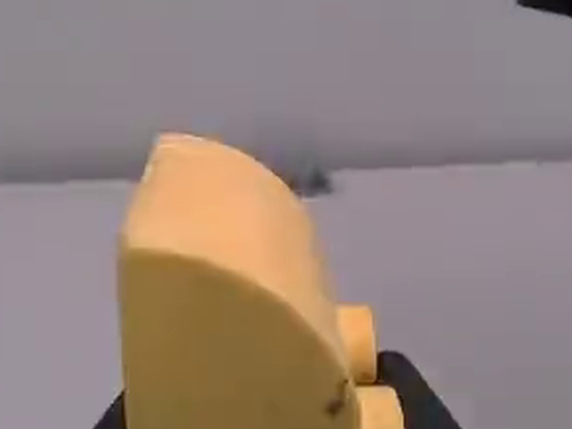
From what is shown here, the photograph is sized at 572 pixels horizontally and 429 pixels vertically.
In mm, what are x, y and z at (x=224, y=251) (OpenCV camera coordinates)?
(-5, 3, 65)

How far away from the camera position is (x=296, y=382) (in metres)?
0.07

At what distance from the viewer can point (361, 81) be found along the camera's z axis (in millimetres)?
644

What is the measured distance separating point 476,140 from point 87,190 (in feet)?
1.22

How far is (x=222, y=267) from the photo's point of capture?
0.207 ft

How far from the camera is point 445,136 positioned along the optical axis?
0.72 meters

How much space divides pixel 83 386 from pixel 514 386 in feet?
0.90

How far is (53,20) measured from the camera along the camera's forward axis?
52.3 centimetres

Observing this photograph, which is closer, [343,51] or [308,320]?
[308,320]

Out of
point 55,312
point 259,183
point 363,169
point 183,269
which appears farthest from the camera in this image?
point 363,169

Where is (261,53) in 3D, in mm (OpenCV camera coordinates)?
(-19, -127, 595)

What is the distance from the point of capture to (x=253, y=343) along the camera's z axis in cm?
6.5

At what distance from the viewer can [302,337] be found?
0.07 m

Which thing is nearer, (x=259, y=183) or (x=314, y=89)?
(x=259, y=183)

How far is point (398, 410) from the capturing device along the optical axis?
79 mm

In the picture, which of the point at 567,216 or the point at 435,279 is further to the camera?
the point at 567,216

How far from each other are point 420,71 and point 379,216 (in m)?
0.13

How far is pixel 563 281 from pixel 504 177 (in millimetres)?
130

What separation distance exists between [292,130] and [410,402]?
0.58 meters

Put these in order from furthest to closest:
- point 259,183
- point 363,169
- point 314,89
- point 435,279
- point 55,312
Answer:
point 363,169, point 314,89, point 435,279, point 55,312, point 259,183

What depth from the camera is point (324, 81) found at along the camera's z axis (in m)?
0.63

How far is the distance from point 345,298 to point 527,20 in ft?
1.00

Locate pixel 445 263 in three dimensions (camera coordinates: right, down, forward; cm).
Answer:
(12.2, 3.6, 60.0)
